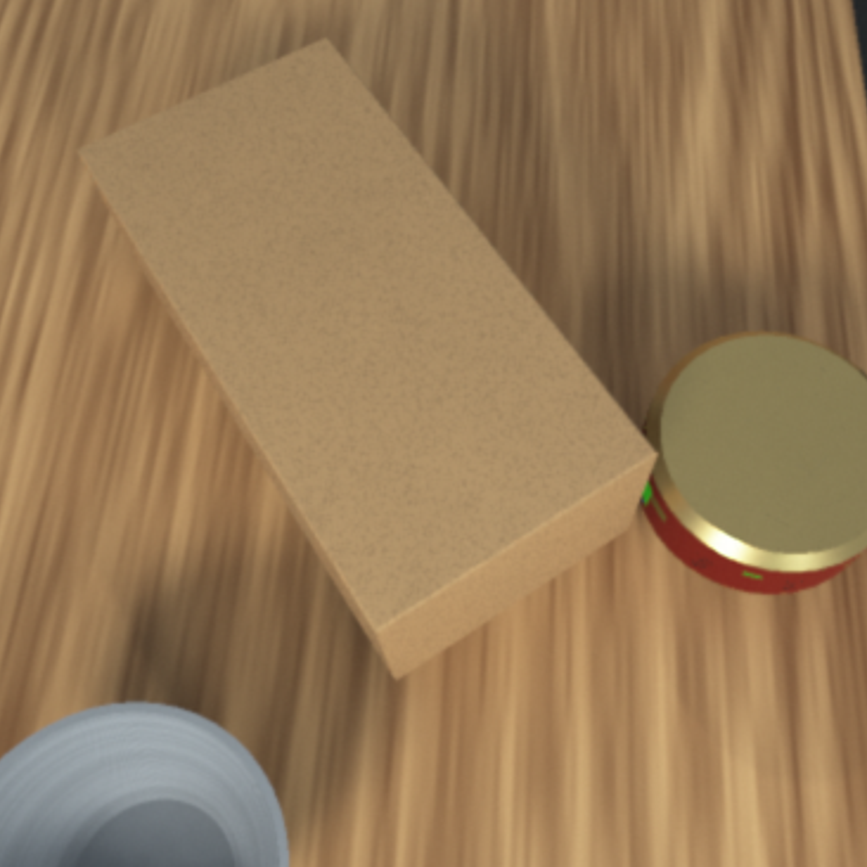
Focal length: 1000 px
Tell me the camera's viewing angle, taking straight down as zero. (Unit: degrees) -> Around 25°.
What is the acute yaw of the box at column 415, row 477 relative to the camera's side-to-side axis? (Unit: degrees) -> Around 58°.
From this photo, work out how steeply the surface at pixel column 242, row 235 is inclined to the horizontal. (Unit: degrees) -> Around 0°.
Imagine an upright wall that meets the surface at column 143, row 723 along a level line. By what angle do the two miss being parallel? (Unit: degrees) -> Around 26°.
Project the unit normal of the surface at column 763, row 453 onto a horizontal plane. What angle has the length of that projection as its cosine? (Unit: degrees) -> Around 90°.
